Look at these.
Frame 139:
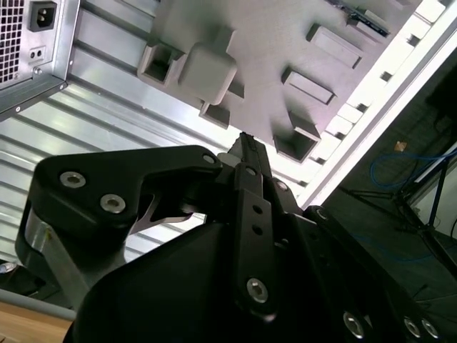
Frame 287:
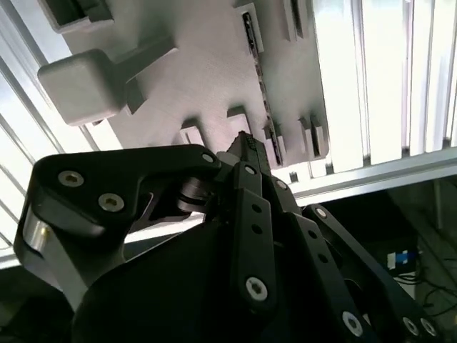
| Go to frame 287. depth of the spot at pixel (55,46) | 0.251 m |
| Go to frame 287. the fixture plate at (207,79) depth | 0.256 m |
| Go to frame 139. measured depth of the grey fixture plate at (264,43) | 0.283 m |
